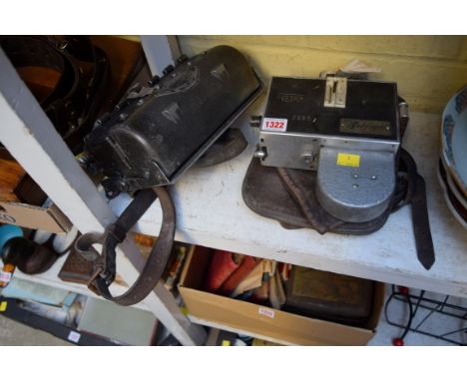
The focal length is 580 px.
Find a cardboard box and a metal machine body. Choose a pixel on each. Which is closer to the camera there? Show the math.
Cardboard box: at (266, 316), depth ≈ 103.9 cm
Metal machine body: at (173, 120), depth ≈ 78.4 cm
Compare the depths: 78.4 < 103.9
Closer to the camera: metal machine body
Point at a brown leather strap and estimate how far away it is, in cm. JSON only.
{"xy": [119, 236], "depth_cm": 81.6}
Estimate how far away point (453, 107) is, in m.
0.801
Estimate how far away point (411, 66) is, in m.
0.894
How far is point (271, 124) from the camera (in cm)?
79.0
